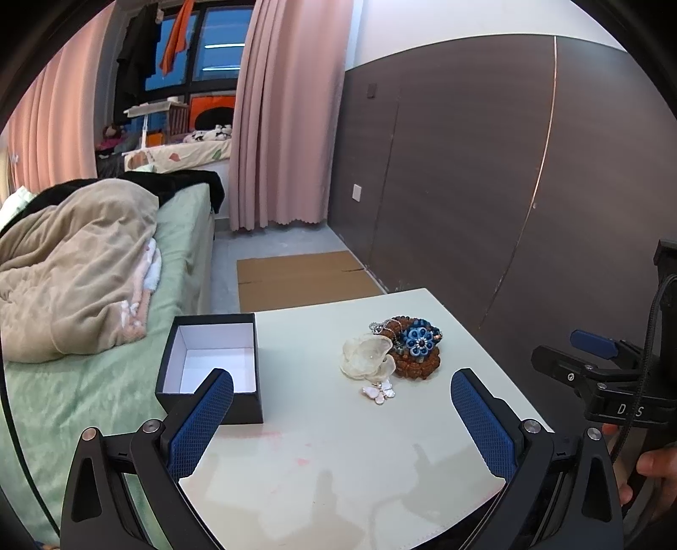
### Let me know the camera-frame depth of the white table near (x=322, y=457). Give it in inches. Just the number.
8.7

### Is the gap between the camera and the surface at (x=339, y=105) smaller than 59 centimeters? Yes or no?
no

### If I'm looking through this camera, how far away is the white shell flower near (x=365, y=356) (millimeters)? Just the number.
329

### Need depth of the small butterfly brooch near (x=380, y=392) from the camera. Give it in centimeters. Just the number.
29.5

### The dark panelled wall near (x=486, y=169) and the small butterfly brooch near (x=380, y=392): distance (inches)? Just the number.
28.4

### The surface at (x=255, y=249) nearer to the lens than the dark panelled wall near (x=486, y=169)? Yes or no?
no

